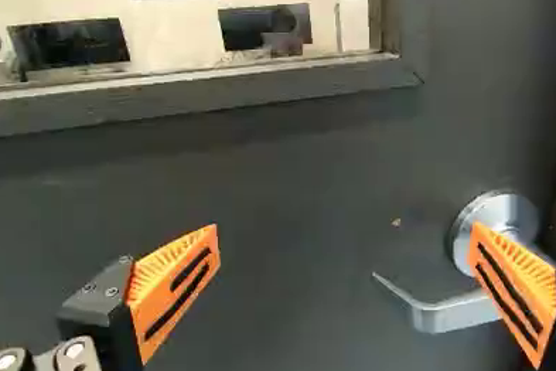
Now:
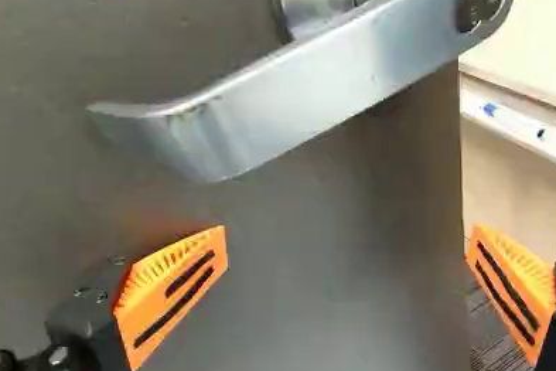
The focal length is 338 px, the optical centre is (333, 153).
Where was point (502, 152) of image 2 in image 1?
hidden
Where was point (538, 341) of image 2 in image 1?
on the gripper
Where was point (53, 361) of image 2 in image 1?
on the gripper
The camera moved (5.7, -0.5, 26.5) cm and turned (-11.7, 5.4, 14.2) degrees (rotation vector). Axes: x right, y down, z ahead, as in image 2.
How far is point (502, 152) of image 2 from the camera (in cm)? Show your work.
Match in image 1: hidden, so can't triangulate
Depth ≈ 77.0 cm
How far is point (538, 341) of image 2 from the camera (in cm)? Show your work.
Match in image 1: it moves with the camera, so can't triangulate
Depth ≈ 12.1 cm
